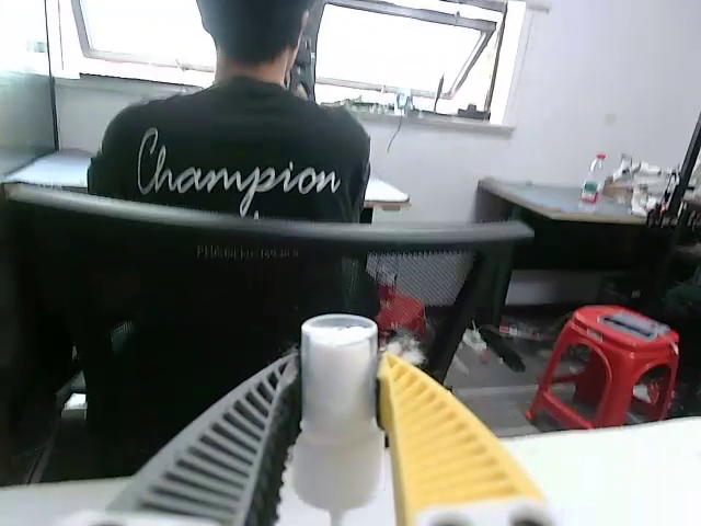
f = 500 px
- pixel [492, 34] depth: 201 centimeters
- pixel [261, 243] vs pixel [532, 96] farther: pixel [532, 96]
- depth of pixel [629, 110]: 222 centimeters
